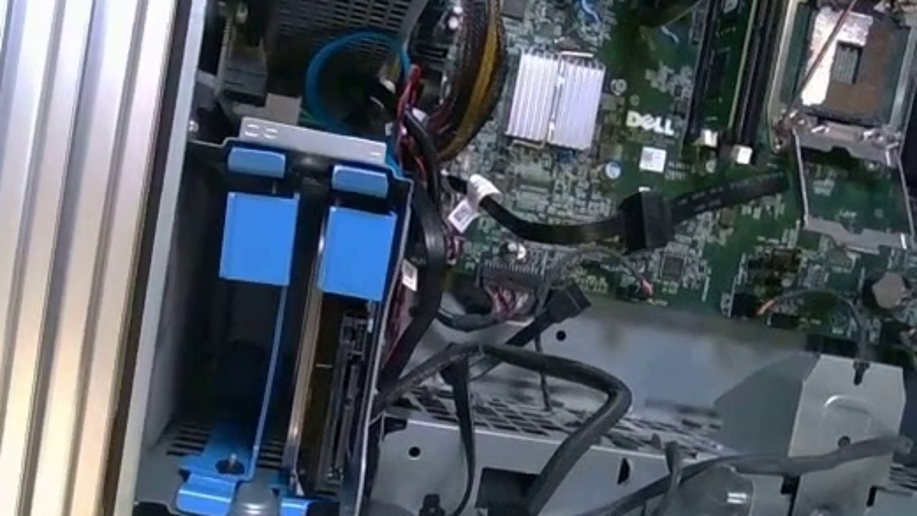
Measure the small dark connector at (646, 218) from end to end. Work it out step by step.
Actual size ~ 2.9 cm
Endpoints: (643, 191), (650, 248)
Size in the image = sqrt((650 - 643)**2 + (248 - 191)**2) = 57 px
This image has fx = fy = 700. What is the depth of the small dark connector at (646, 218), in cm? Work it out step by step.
Distance from the camera = focal length * actual size / size in the image = 700 * 2.9 / 57 = 35.6 cm
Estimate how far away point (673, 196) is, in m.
0.36
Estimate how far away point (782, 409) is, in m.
0.30
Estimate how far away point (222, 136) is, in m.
0.23
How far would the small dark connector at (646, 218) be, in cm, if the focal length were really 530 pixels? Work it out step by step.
Distance from the camera = focal length * actual size / size in the image = 530 * 2.9 / 57 = 27.0 cm
